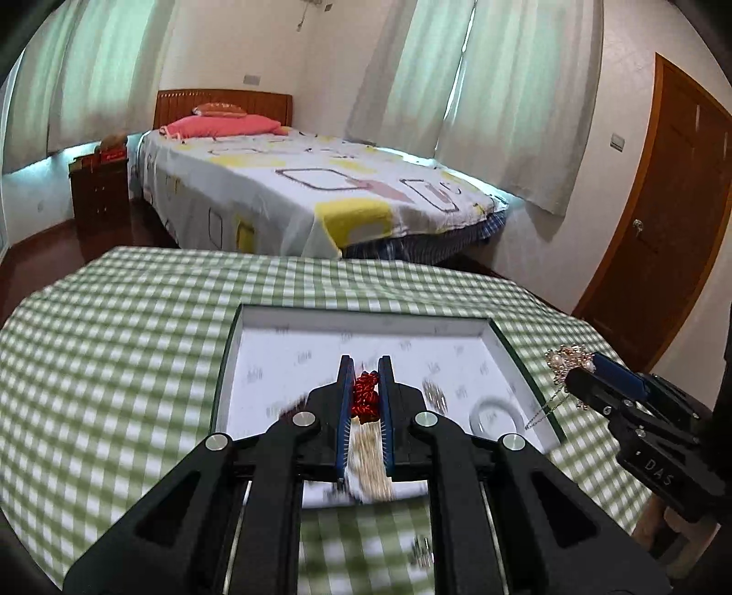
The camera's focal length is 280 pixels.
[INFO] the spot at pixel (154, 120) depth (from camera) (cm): 134.6
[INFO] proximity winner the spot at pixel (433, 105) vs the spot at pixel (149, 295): spot at pixel (149, 295)
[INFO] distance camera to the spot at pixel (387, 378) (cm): 10.3
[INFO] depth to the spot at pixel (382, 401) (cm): 9.0
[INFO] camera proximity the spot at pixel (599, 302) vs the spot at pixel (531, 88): spot at pixel (531, 88)
